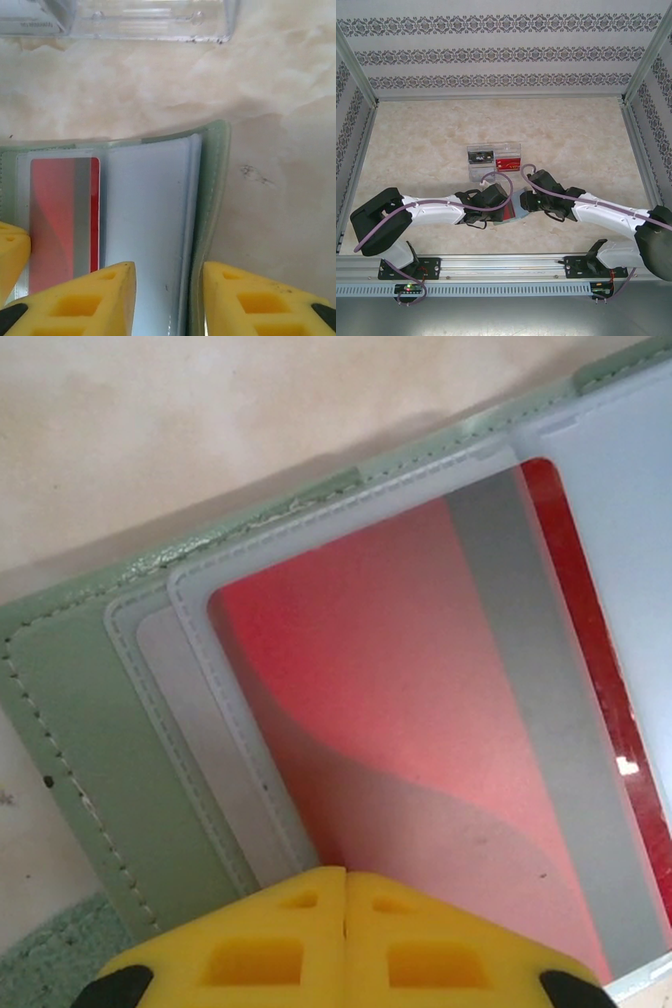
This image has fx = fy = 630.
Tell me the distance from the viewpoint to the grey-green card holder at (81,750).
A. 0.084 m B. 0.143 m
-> A.
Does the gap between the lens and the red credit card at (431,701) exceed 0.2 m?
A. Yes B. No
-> B.
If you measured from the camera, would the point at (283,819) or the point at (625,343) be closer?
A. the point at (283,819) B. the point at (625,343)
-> A.
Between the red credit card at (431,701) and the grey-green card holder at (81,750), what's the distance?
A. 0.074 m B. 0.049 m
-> B.
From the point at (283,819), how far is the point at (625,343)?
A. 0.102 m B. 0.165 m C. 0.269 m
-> A.
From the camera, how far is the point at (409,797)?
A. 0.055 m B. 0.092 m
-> B.
